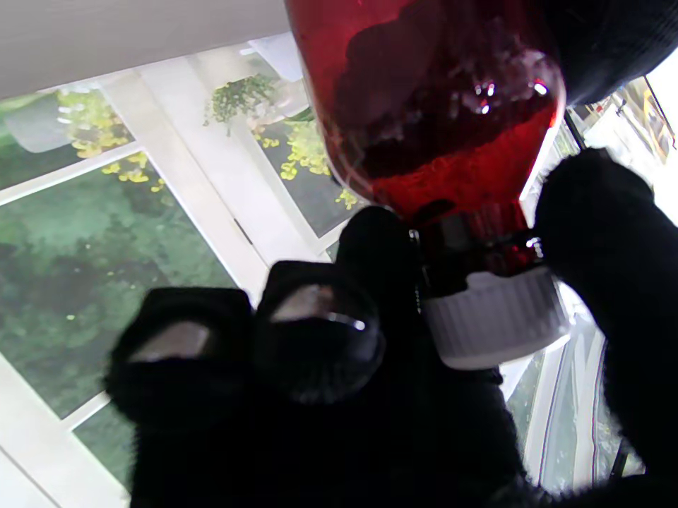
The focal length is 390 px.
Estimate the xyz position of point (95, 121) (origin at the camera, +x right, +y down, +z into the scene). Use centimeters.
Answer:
(-26.3, -14.3, 42.4)

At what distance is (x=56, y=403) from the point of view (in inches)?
14.35

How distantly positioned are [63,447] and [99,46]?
0.38m

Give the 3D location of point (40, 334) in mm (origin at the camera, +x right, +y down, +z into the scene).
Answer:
(-277, 74, 367)

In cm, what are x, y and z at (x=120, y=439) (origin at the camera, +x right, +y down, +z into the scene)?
(-21.4, 18.3, 38.7)

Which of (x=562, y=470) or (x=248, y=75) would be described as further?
(x=562, y=470)

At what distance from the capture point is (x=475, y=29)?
0.08 meters

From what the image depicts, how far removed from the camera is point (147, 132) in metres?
0.45

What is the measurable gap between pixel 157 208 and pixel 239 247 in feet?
0.34

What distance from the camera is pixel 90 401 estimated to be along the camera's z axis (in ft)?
1.25

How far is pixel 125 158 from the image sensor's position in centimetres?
43.4

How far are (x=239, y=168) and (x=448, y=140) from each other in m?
0.45

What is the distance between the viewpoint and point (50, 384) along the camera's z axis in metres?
0.36

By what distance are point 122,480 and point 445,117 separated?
453 millimetres

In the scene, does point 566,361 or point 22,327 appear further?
point 566,361

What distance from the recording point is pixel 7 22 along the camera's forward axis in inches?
11.79

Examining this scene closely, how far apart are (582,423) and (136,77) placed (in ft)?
3.93

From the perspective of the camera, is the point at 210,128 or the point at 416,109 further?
the point at 210,128

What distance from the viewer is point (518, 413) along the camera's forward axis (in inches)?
32.71

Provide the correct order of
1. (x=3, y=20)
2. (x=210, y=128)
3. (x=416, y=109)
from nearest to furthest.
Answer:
(x=416, y=109), (x=3, y=20), (x=210, y=128)

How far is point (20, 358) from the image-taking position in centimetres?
35.6

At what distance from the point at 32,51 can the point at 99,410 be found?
0.33 m

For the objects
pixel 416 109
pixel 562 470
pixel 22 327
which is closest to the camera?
pixel 416 109
